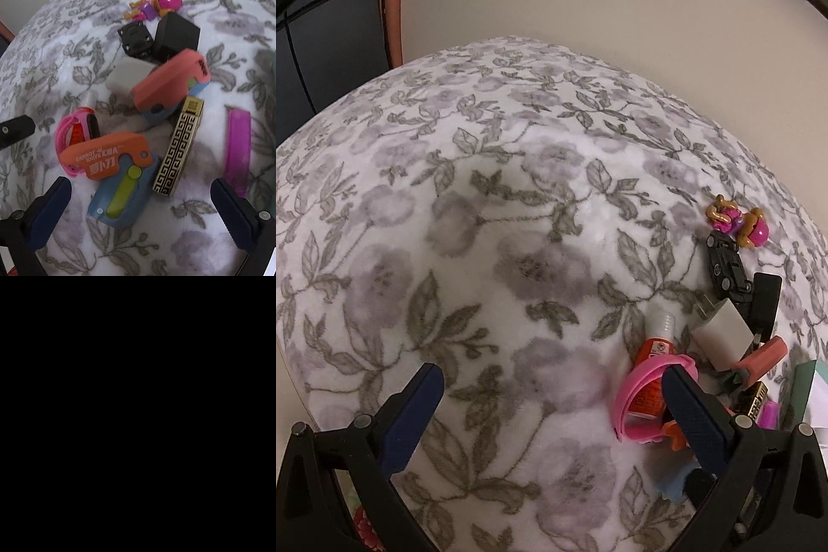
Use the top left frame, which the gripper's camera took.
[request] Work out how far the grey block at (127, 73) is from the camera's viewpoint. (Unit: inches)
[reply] 6.3 in
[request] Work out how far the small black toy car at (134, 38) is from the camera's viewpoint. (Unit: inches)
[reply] 6.9 in
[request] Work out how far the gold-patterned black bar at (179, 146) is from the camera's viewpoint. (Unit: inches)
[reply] 5.0 in
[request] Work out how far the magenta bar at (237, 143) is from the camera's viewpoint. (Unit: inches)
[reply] 4.8 in
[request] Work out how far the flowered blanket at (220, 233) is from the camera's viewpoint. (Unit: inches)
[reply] 4.2 in
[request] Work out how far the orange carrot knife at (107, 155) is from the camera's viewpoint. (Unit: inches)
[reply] 5.0 in
